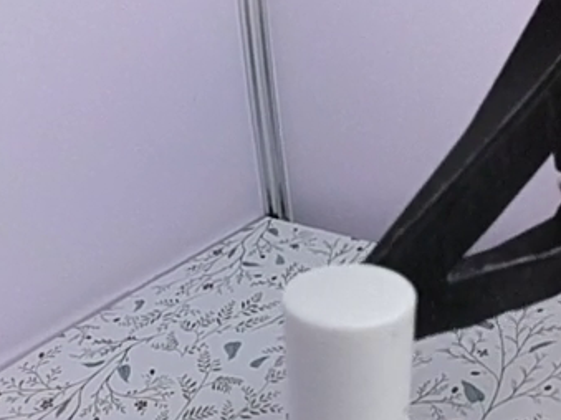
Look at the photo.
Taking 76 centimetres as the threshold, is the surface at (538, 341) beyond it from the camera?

No

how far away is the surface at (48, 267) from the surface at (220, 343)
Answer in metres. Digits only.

0.238

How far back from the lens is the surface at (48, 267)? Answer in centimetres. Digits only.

65.4

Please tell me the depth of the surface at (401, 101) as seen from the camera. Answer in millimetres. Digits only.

724

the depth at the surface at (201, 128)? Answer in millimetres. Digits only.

807

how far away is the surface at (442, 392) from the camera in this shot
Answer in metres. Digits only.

0.479

